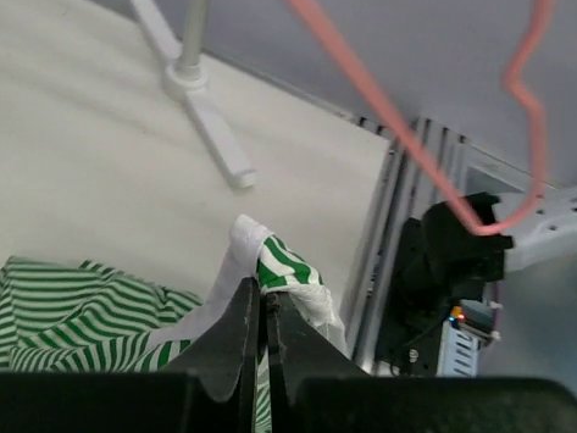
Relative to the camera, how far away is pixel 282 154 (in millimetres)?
627

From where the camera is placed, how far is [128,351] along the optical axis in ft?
1.319

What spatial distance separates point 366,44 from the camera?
0.690m

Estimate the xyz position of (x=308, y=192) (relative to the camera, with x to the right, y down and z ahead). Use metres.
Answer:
(0.024, -0.030, 0.604)

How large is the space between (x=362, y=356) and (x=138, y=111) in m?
0.396

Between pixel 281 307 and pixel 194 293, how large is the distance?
1.246ft

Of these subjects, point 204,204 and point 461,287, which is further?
point 204,204

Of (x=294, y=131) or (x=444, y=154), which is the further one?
(x=444, y=154)

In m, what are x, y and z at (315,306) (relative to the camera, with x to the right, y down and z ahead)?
(0.008, 0.027, 0.140)

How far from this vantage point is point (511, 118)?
707mm

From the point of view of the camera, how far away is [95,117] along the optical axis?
1.859 feet

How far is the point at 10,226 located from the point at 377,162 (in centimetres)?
46.2

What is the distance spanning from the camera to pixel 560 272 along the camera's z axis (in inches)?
26.02

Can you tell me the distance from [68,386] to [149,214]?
502mm

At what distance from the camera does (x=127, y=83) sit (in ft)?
2.009

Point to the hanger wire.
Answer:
(394, 118)

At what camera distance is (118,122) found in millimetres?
573

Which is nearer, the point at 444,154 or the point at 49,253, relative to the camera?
the point at 49,253
